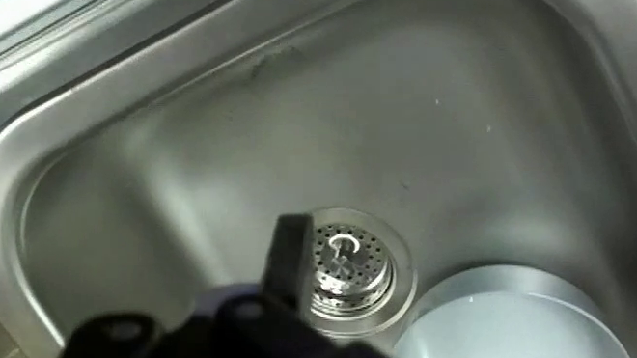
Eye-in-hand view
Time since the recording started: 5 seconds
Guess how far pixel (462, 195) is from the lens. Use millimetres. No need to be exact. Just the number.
504
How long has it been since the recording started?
5 seconds
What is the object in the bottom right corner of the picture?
It is a pale, round dish, possibly a bowl or plate, only partly in view.
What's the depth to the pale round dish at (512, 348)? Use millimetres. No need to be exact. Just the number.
510
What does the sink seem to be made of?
Stainless steel
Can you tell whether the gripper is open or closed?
Not clearly from this view
